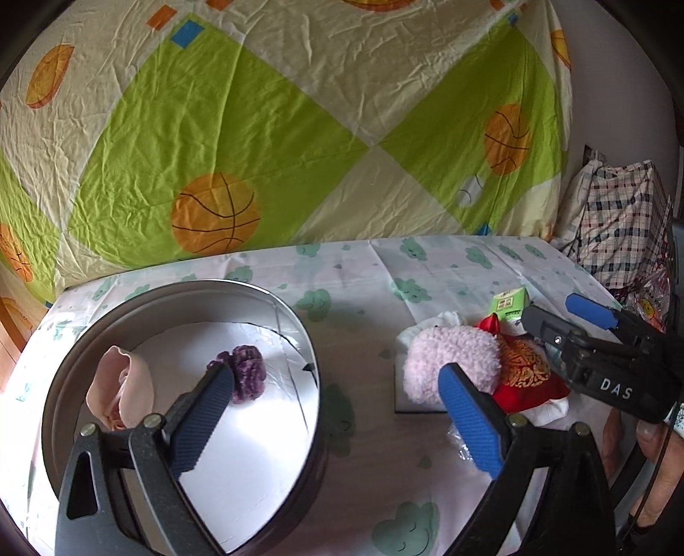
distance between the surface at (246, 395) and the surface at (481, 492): 20.6cm
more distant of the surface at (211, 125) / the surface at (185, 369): The surface at (211, 125)
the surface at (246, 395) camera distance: 19.0cm
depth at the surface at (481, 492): 13.2cm
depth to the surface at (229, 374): 10.5cm
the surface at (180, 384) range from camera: 21.5cm
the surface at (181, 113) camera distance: 24.5cm
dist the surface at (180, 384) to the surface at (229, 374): 16.3cm
